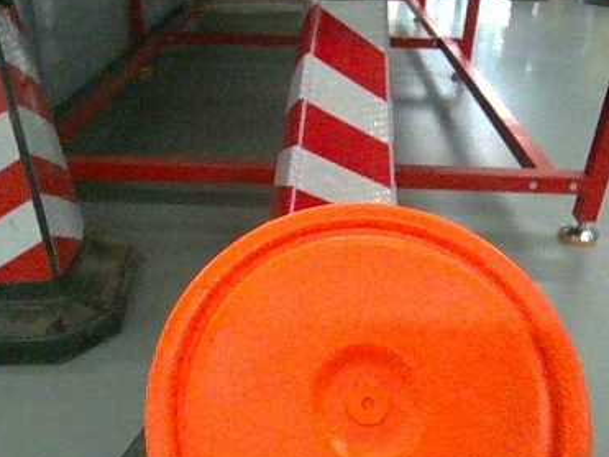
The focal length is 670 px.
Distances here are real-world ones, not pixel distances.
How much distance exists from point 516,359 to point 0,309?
1.066 metres

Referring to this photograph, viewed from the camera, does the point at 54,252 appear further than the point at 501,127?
No

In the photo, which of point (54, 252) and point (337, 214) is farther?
point (54, 252)

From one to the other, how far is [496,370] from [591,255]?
1.416 meters

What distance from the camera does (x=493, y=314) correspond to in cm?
6.8

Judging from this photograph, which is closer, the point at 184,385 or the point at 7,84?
the point at 184,385

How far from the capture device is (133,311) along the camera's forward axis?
3.722 feet

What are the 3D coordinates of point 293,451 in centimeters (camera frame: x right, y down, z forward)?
(-0.1, 2.3, 6.6)

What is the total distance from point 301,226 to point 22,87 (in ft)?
3.292

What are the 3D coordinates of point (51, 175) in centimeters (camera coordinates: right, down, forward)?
(-39.5, -8.3, 102.9)

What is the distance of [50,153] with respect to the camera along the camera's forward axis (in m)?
1.033

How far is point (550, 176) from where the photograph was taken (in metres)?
1.353

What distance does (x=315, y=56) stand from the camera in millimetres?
944

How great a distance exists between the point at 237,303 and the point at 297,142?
3.030 feet

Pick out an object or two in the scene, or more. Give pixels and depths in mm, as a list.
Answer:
- round orange capacitor (368, 398): 68 mm

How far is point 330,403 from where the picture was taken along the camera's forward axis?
6.8cm

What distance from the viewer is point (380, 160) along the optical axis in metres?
1.006

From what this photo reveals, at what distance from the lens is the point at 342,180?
3.296 ft
